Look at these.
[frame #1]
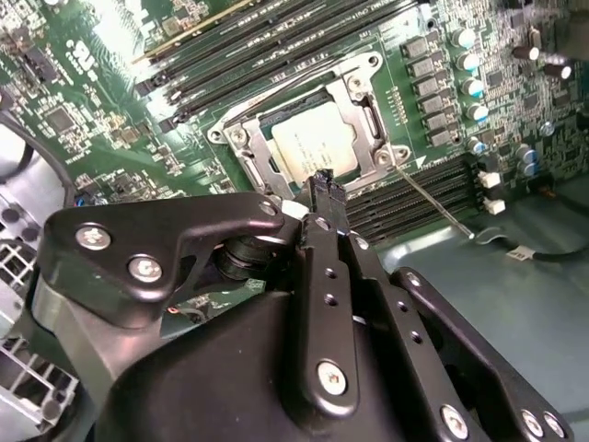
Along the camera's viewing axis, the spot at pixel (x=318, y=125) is 0.20 m out.
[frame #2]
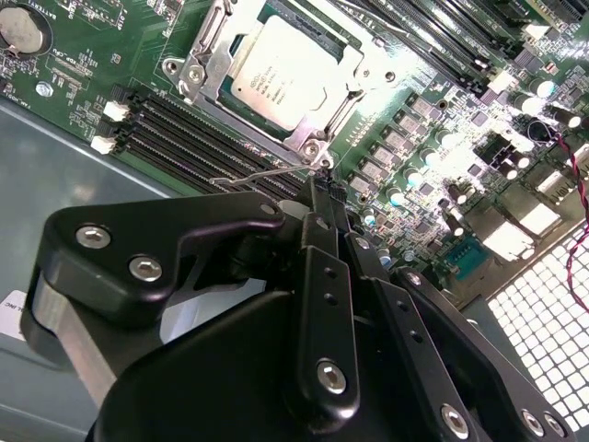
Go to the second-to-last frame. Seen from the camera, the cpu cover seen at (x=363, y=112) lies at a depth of 0.20 m.
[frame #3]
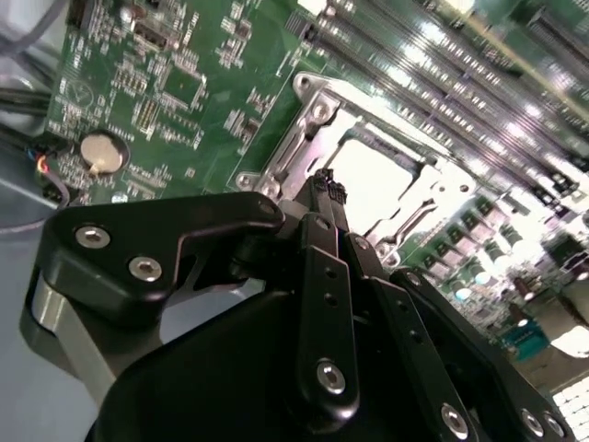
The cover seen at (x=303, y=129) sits 0.16 m from the camera.
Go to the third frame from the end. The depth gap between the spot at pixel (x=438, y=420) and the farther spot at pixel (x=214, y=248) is 0.04 m.
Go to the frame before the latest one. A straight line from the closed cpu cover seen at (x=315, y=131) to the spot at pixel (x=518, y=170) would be 0.12 m long.
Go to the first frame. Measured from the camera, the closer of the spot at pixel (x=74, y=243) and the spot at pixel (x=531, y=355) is the spot at pixel (x=74, y=243).
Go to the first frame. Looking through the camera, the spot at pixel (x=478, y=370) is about 0.09 m away.
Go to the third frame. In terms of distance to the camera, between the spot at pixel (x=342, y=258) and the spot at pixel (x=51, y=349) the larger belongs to the spot at pixel (x=342, y=258).
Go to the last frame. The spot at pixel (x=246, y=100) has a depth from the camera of 0.16 m.
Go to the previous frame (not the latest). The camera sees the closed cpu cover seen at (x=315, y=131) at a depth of 0.19 m.
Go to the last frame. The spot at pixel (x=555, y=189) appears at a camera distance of 0.17 m.
